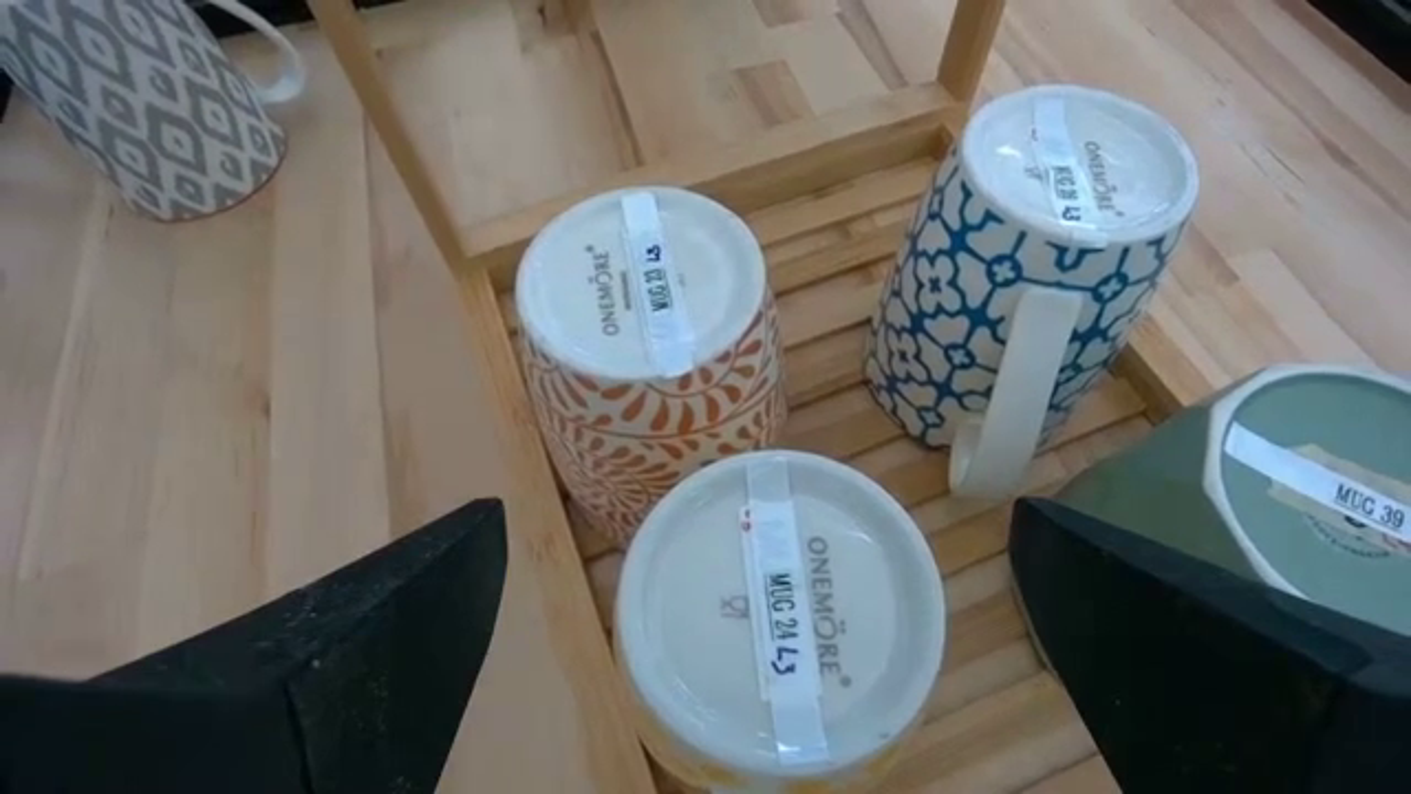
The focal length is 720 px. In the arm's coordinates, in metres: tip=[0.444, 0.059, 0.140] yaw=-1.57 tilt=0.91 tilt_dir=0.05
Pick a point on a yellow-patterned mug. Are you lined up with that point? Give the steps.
Yellow-patterned mug: pixel (777, 607)
Where the gripper would land if lowered straight down: (767, 598)
Error right in the picture: about 0.002 m
Error up in the picture: about -0.001 m
Picture right, in the arm's axes = (cos(yaw), sin(yaw)) = (cos(-1.57), sin(-1.57)) = (0.001, -1.000)
Picture up, in the arm's axes = (-sin(yaw), cos(yaw)) = (1.000, 0.001)
Move = error right * picture right + error up * picture up = 0.002 * (0.001, -1.000) + (-0.001) * (1.000, 0.001) = (-0.001, -0.002) m
New position = tip + move = (0.444, 0.059) + (-0.001, -0.002) = (0.443, 0.057) m
Distance to move = sqrt((-0.001)^2 + (-0.002)^2) = 0.002 m
Lined up (within 0.02 m)? 0.002 < 0.02, so yes
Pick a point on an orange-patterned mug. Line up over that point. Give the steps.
Orange-patterned mug: pixel (651, 331)
Where the gripper would land if lowered straight down: (767, 598)
Error right in the picture: about -0.025 m
Error up in the picture: about 0.065 m
Picture right, in the arm's axes = (cos(yaw), sin(yaw)) = (cos(-1.57), sin(-1.57)) = (0.001, -1.000)
Picture up, in the arm's axes = (-sin(yaw), cos(yaw)) = (1.000, 0.001)
Move = error right * picture right + error up * picture up = -0.025 * (0.001, -1.000) + 0.065 * (1.000, 0.001) = (0.065, 0.025) m
New position = tip + move = (0.444, 0.059) + (0.065, 0.025) = (0.509, 0.084) m
Distance to move = sqrt(0.065^2 + 0.025^2) = 0.070 m
Already lined up (within 0.02 m)? 0.070 >= 0.02, so no
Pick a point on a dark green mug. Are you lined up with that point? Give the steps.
Dark green mug: pixel (1301, 521)
Where the gripper would land if lowered straight down: (767, 598)
Error right in the picture: about 0.122 m
Error up in the picture: about 0.021 m
Picture right, in the arm's axes = (cos(yaw), sin(yaw)) = (cos(-1.57), sin(-1.57)) = (0.001, -1.000)
Picture up, in the arm's axes = (-sin(yaw), cos(yaw)) = (1.000, 0.001)
Move = error right * picture right + error up * picture up = 0.122 * (0.001, -1.000) + 0.021 * (1.000, 0.001) = (0.021, -0.122) m
New position = tip + move = (0.444, 0.059) + (0.021, -0.122) = (0.465, -0.063) m
Distance to move = sqrt(0.021^2 + (-0.122)^2) = 0.124 m
Lined up (within 0.02 m)? 0.124 >= 0.02, so no
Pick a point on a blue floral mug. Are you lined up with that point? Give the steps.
Blue floral mug: pixel (1037, 254)
Where the gripper would land if lowered straight down: (767, 598)
Error right in the picture: about 0.076 m
Error up in the picture: about 0.093 m
Picture right, in the arm's axes = (cos(yaw), sin(yaw)) = (cos(-1.57), sin(-1.57)) = (0.001, -1.000)
Picture up, in the arm's axes = (-sin(yaw), cos(yaw)) = (1.000, 0.001)
Move = error right * picture right + error up * picture up = 0.076 * (0.001, -1.000) + 0.093 * (1.000, 0.001) = (0.093, -0.076) m
New position = tip + move = (0.444, 0.059) + (0.093, -0.076) = (0.537, -0.017) m
Distance to move = sqrt(0.093^2 + (-0.076)^2) = 0.120 m
Lined up (within 0.02 m)? 0.120 >= 0.02, so no
